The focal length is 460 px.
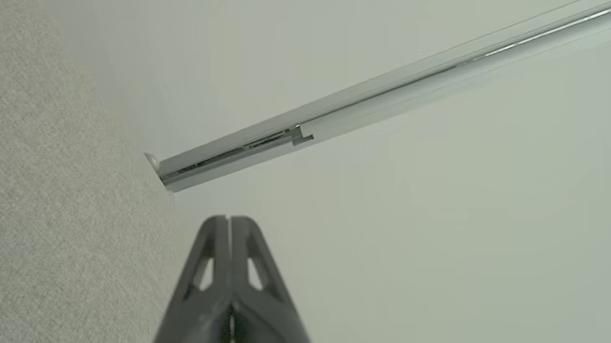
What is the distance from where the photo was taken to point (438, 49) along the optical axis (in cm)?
71.3

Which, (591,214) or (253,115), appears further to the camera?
(591,214)

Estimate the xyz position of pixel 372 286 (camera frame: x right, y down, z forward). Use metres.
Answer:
(0.128, 0.225, 0.899)

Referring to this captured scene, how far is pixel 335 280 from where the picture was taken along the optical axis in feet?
2.903

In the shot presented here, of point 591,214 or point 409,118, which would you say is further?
point 591,214

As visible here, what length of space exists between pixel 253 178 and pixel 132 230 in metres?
0.439

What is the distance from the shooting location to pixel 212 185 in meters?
0.769

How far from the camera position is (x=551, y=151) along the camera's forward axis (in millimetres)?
797

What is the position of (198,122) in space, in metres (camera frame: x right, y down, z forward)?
(-0.173, -0.080, 0.727)

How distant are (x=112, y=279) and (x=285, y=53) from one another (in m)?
0.487

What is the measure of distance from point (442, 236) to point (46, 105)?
723 millimetres

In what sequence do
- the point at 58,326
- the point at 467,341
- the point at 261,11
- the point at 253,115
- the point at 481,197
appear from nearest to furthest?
the point at 58,326, the point at 261,11, the point at 253,115, the point at 481,197, the point at 467,341

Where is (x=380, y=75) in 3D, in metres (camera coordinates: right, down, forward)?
(0.111, -0.144, 0.721)

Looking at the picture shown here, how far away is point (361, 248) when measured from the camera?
85.6 centimetres

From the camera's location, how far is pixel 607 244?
894 mm

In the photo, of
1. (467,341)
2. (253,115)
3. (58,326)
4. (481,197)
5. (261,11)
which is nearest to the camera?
(58,326)

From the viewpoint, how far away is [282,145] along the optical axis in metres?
0.761

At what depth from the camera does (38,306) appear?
20.8cm

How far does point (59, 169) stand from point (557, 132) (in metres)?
0.754

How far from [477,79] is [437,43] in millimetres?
84

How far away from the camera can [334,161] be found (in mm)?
769

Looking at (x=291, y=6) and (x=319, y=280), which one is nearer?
(x=291, y=6)

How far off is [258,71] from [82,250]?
1.597 ft
